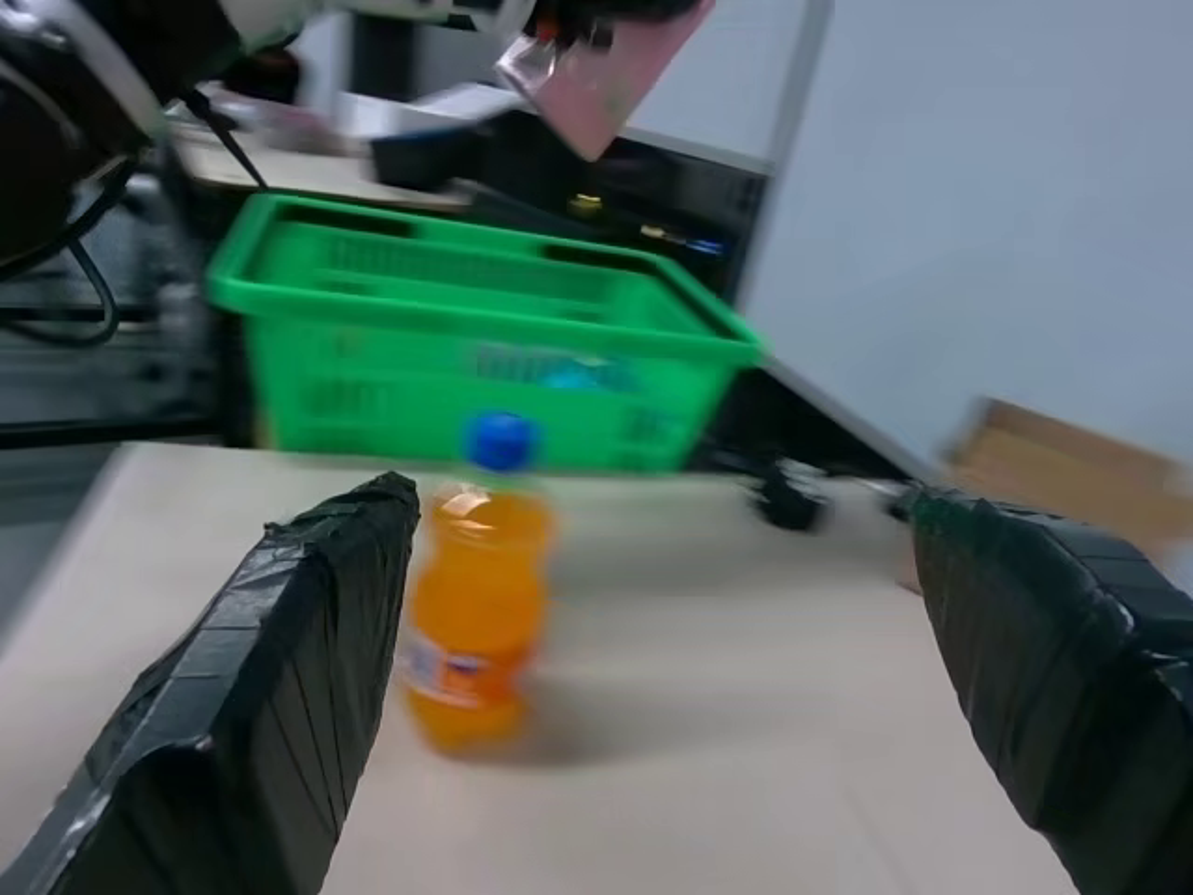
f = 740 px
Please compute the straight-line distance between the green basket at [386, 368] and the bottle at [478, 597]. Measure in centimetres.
27.1
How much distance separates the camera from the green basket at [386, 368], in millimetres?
511
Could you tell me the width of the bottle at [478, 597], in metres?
0.050
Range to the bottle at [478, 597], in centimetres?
28.5
